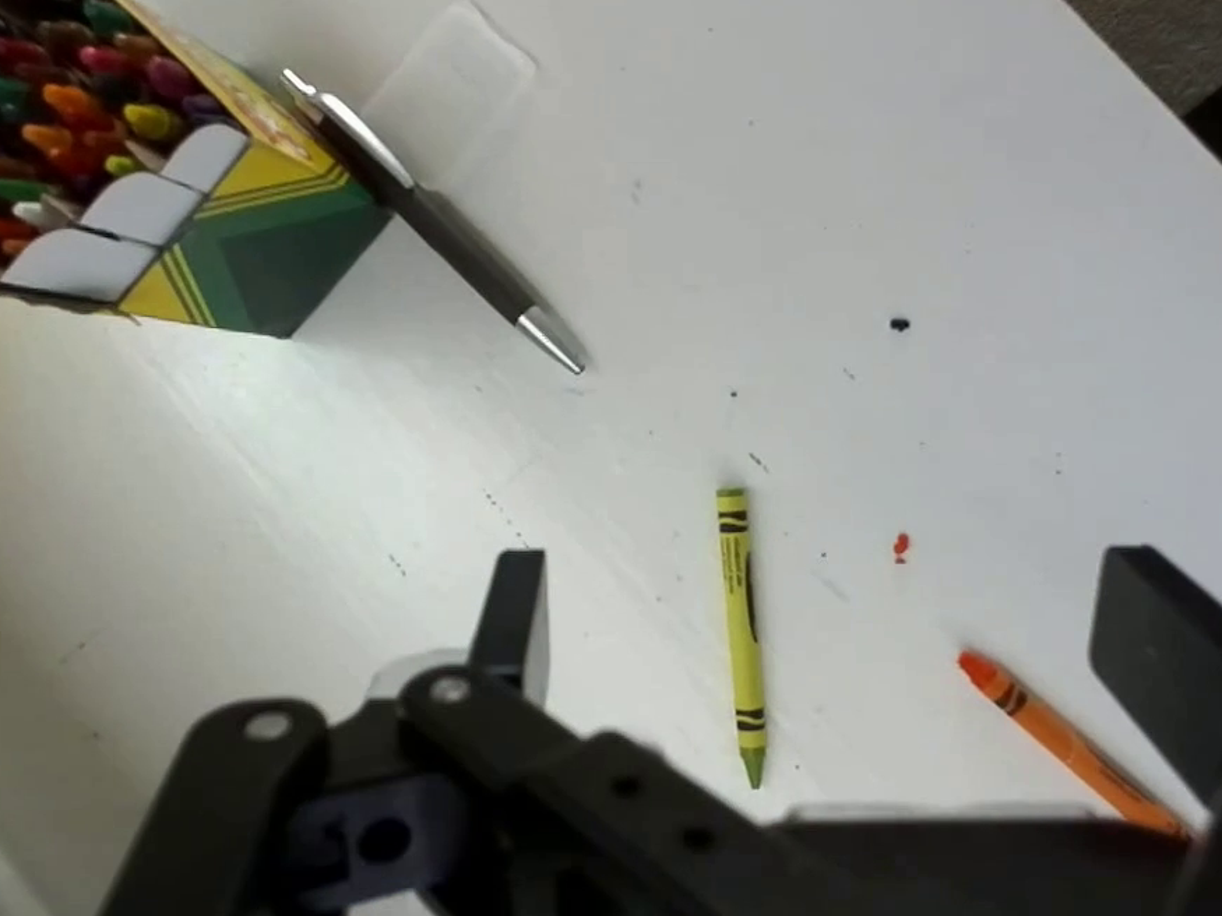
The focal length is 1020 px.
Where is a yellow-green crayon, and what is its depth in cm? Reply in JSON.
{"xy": [742, 630], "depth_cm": 30.6}
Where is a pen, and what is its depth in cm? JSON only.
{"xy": [437, 240], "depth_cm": 31.6}
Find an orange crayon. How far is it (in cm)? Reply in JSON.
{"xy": [1067, 743], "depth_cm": 29.4}
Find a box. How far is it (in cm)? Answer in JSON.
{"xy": [271, 252], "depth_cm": 28.7}
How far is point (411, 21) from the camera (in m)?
0.32
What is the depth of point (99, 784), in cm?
35.0
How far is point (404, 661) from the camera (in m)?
0.33
